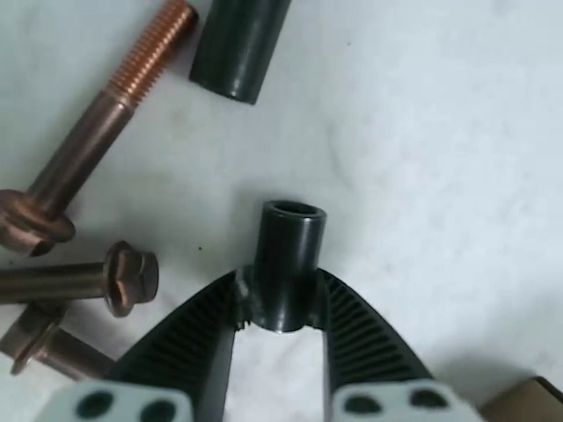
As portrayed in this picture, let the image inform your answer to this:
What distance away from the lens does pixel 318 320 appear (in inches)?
4.46

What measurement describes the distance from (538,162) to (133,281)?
130 mm

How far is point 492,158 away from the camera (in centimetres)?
12.5

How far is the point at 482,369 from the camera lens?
0.475ft

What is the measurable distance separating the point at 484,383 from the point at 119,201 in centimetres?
14.1

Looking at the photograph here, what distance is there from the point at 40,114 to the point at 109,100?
2.1 cm

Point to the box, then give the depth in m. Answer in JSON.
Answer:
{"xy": [538, 399], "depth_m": 0.139}

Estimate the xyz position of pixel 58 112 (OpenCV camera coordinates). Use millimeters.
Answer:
(-64, -27, 110)

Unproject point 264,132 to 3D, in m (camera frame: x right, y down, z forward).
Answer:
(-0.007, -0.023, 0.114)

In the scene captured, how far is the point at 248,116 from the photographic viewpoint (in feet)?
0.370

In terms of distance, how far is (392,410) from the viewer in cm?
7.3

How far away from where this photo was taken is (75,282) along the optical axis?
113 millimetres

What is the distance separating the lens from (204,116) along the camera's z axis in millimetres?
111

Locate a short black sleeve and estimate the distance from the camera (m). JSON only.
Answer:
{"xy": [286, 258], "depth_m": 0.117}

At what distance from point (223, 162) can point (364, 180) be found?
4.3cm

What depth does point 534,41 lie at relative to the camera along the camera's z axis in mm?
117
